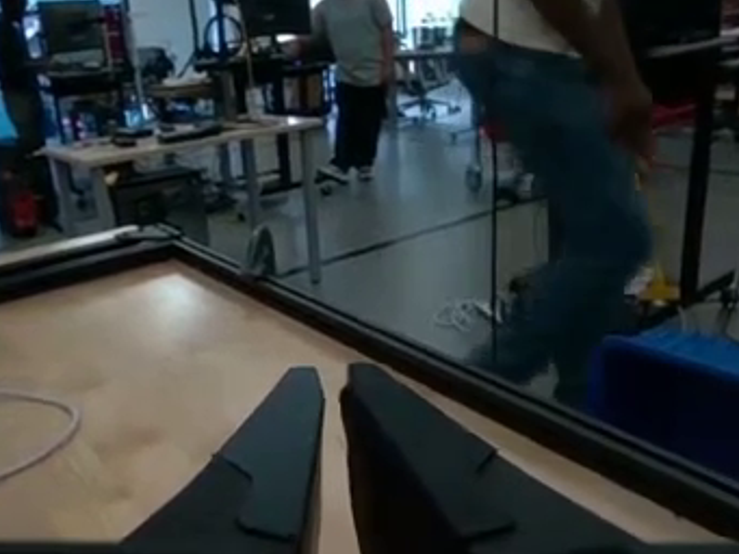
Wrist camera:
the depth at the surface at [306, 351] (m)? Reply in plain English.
Maybe 0.56 m.
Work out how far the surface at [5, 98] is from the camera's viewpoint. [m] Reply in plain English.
I'd estimate 3.89 m.
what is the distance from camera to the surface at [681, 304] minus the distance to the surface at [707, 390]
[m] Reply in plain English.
It's 1.17 m deeper.
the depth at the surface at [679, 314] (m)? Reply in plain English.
Around 2.53 m.
